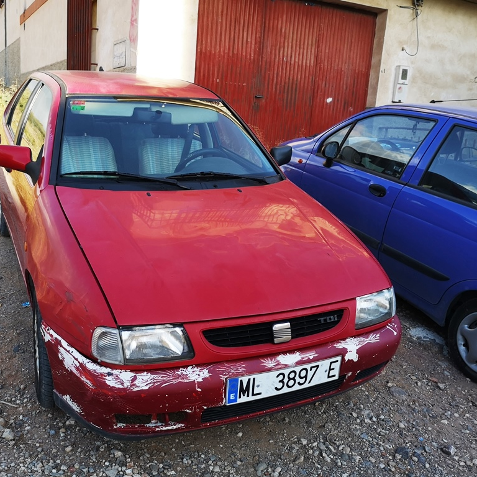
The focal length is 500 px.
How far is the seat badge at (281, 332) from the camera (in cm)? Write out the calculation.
Opposite edges: (281, 322), (281, 343)
Real size: about 7.9 cm
Size in pixels = 343 - 322 = 21 px
Depth = focal length * real size / size in pixels = 500 * 7.9 / 21 = 188.1 cm
